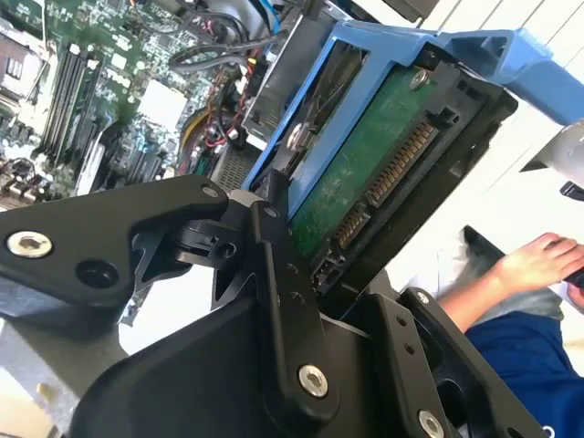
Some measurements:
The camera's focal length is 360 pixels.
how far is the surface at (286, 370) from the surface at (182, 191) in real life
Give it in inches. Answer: 2.3
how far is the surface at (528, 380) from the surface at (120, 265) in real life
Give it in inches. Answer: 37.1
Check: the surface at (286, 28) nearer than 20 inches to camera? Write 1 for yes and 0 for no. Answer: 1
